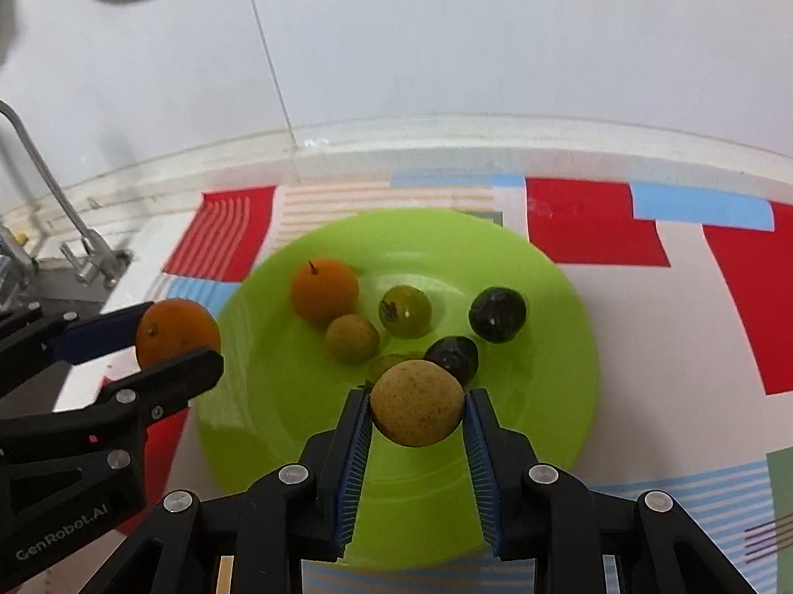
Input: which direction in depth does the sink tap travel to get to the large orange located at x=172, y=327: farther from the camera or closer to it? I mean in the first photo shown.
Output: closer
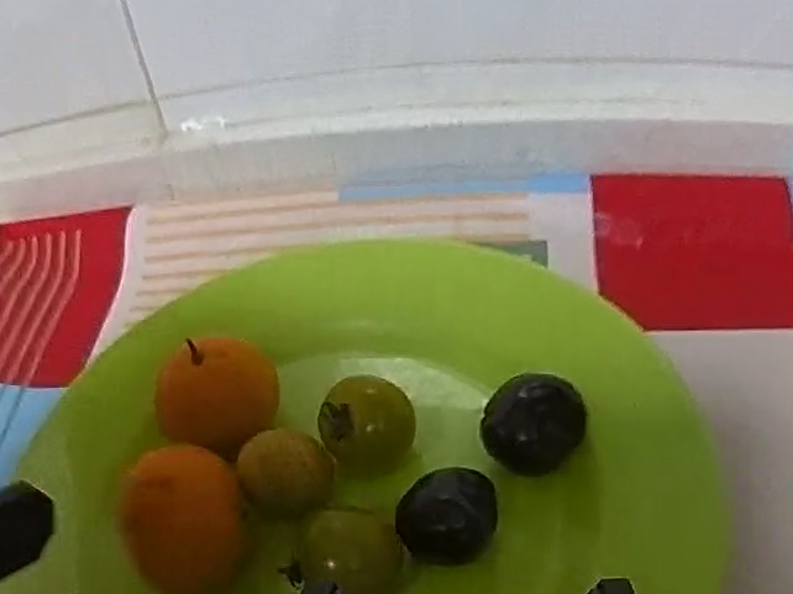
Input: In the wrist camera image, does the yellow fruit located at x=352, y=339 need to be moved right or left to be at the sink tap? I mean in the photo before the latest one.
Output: left
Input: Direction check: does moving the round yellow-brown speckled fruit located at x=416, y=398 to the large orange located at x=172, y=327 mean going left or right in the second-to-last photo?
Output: left
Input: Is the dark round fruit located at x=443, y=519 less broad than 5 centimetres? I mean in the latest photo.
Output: yes
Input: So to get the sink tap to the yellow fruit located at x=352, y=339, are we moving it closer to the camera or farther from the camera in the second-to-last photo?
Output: closer
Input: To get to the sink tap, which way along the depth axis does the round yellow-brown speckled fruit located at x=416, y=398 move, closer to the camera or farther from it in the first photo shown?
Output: farther
